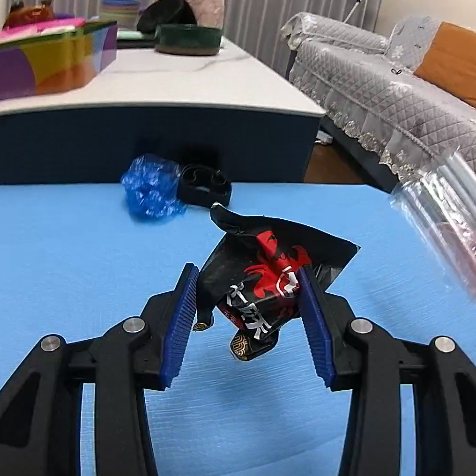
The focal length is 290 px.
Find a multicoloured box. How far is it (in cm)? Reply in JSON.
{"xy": [50, 59], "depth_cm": 23.9}
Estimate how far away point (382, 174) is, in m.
0.918
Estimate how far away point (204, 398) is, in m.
0.153
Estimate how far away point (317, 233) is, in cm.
12.1
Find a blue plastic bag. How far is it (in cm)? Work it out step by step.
Position in the image: (151, 179)
Endpoints: (125, 191), (178, 182)
Apparent size = √((178 − 125)² + (191 − 182)²) = 54 px
Real size ≈ 5.5 cm
Depth = focal length × real size ÷ apparent size = 290 × 5.5 ÷ 54 = 29.5 cm
